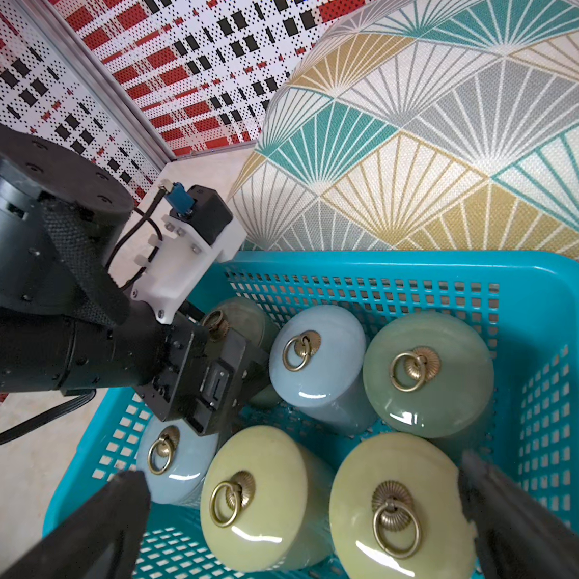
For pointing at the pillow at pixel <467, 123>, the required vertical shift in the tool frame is up.
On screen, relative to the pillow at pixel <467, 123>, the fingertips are lower.
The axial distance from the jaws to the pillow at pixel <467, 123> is 19.3 cm.
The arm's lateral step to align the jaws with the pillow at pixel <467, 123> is 11.0 cm right.
